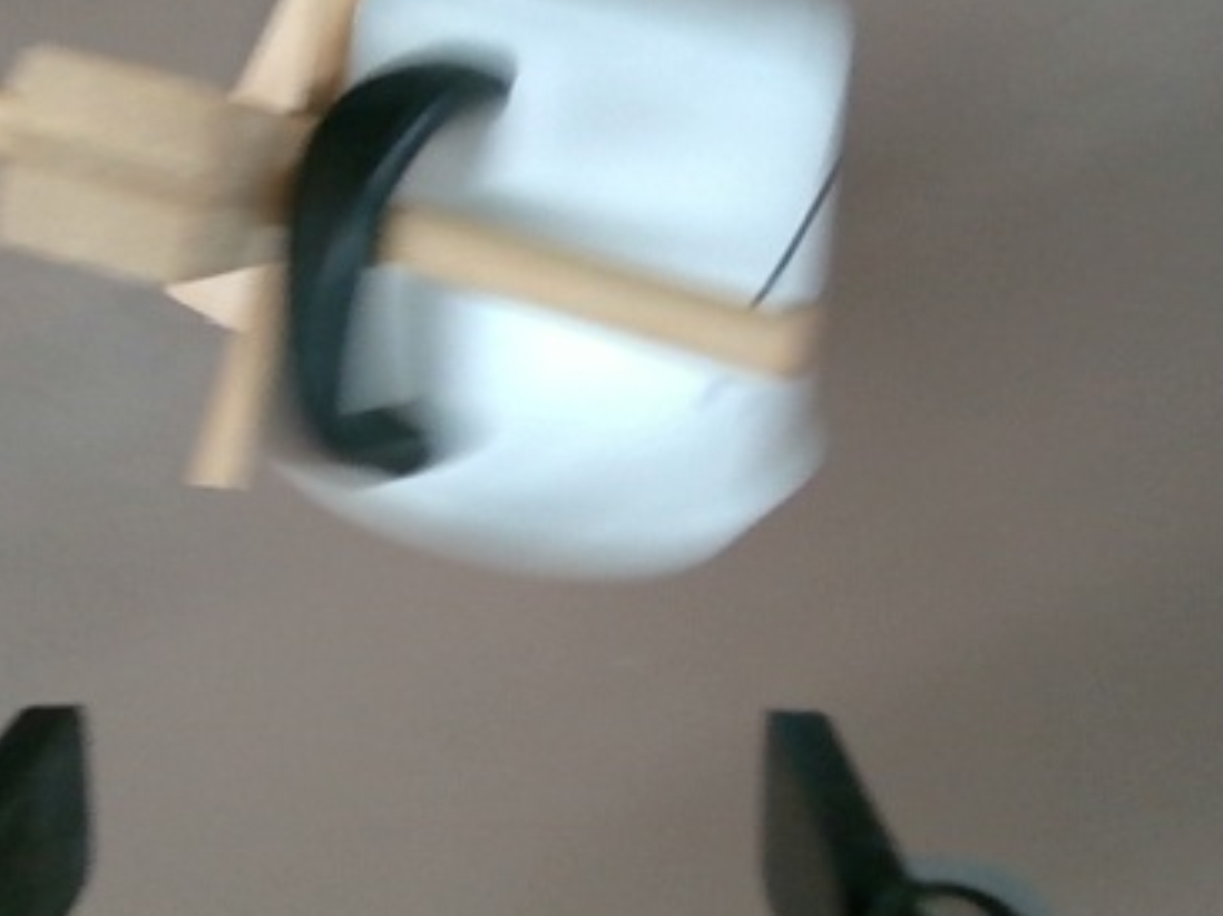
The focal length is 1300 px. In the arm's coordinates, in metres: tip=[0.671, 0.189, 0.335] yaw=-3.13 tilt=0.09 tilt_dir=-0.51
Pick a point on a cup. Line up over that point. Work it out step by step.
Cup: at (583, 442)
Spot straight below the gripper: (553, 427)
Offset right in the image ≈ 0.019 m
Offset up in the image ≈ 0.038 m
Image right, in the arm's axes = (cos(yaw), sin(yaw)) = (cos(-3.13), sin(-3.13)) = (-1.000, -0.012)
Image up, in the arm's axes = (-sin(yaw), cos(yaw)) = (0.012, -1.000)
Move = offset right × image right + offset up × image up = 0.019 × (-1.000, -0.012) + 0.038 × (0.012, -1.000) = (-0.019, -0.038) m
Target = tip + move = (0.671, 0.189) + (-0.019, -0.038) = (0.652, 0.151) m
Length of the move = √((-0.019)² + (-0.038)²) = 0.042 m
Lined up before moving (within 0.02 m)? 0.042 ≥ 0.02, so no
